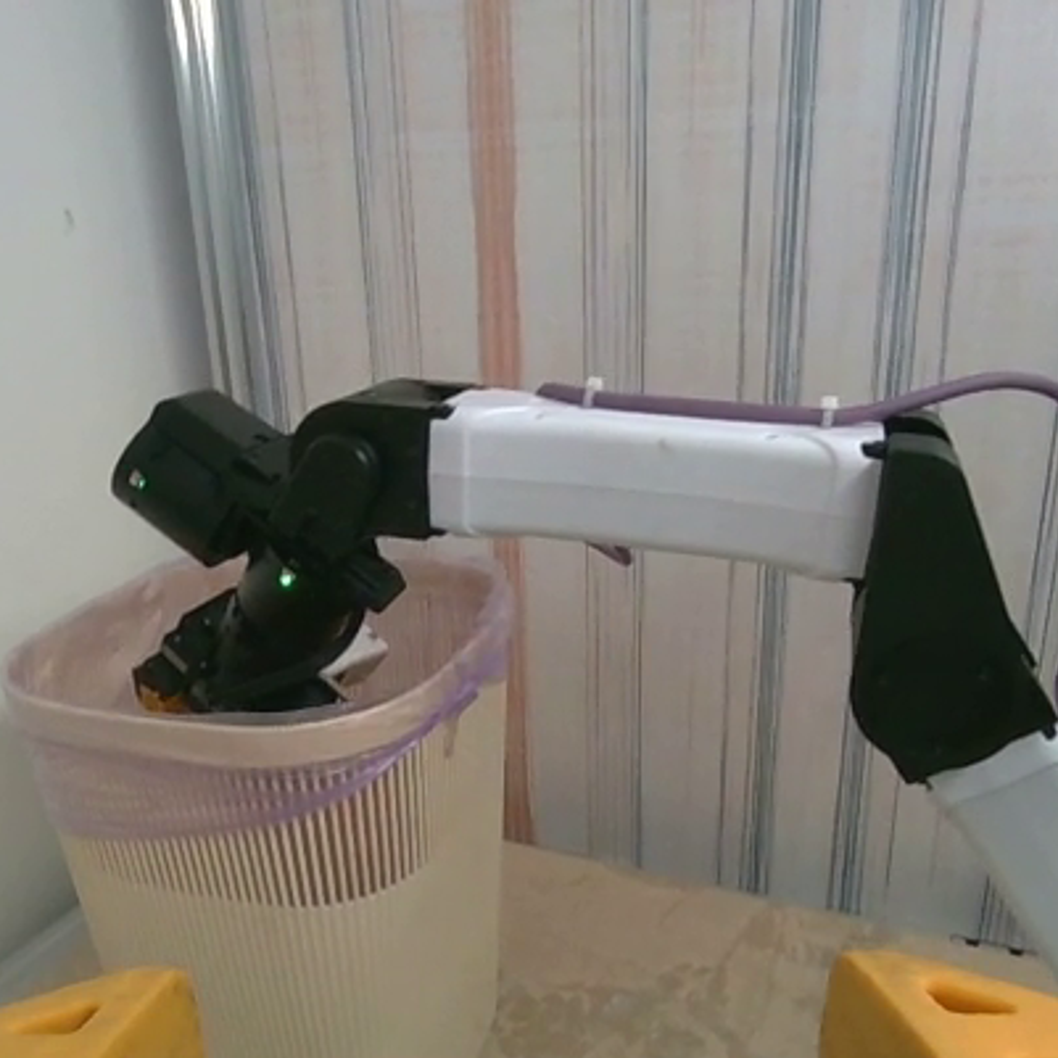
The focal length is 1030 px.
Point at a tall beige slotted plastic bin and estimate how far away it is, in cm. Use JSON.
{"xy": [307, 864], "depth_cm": 48.5}
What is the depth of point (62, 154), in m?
0.80
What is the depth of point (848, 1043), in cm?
8.7
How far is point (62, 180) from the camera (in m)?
0.81
